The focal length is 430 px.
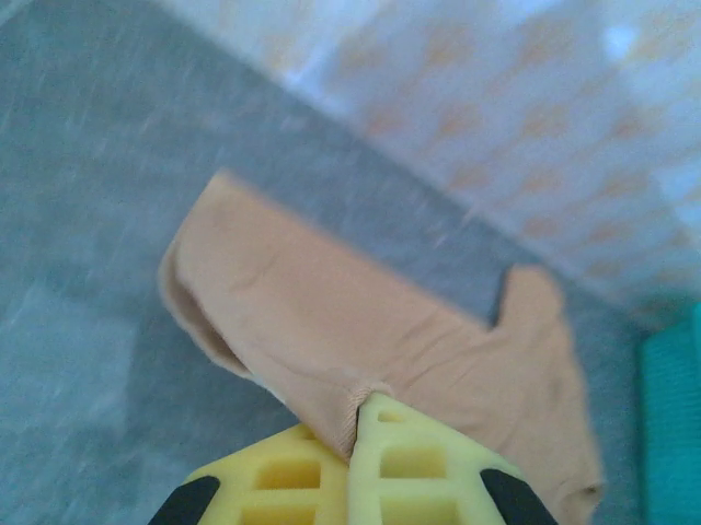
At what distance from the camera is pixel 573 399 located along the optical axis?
0.592 m

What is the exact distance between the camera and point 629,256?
2.068 ft

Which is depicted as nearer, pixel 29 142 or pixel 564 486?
pixel 29 142

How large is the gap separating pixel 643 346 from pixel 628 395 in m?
0.101

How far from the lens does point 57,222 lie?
0.359 m

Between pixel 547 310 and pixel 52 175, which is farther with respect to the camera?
pixel 547 310

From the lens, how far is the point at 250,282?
1.410 ft

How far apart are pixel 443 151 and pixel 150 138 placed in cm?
34.6

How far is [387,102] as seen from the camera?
0.515 meters

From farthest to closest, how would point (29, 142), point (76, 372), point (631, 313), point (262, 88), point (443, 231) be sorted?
point (631, 313), point (443, 231), point (262, 88), point (29, 142), point (76, 372)

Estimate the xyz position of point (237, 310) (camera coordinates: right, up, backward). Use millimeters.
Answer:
(-103, -44, -411)

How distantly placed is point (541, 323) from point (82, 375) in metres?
0.559

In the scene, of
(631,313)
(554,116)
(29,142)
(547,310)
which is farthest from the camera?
(631,313)

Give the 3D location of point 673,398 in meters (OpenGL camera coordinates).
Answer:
(0.471, -0.194, -0.613)

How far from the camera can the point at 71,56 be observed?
41.4 cm

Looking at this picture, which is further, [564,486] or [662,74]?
[564,486]

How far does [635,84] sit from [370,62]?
27.0 centimetres

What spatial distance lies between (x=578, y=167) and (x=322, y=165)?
31.3 cm

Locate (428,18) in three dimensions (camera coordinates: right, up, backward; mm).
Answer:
(83, 243, -422)

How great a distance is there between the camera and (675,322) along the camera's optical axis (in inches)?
28.62

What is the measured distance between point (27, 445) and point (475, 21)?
0.517 metres

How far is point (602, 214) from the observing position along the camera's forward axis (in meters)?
0.576

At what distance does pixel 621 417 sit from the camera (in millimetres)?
629
